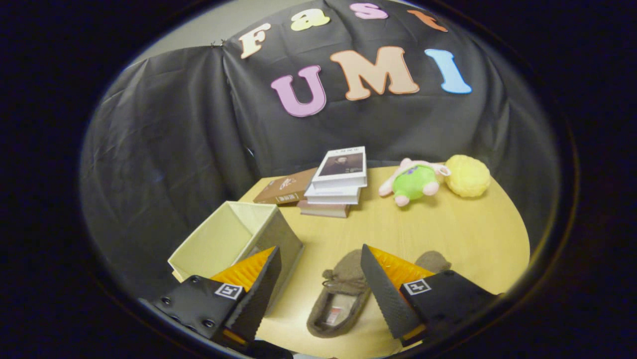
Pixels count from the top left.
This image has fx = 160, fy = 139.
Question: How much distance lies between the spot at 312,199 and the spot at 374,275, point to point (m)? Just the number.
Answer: 0.420

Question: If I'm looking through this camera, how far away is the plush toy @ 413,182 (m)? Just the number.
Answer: 0.402

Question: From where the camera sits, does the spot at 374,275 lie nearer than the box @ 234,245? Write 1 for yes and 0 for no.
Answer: 1

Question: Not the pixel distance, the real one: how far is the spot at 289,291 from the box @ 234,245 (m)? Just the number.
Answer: 0.234

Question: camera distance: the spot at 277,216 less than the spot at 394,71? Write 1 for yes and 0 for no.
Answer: 1

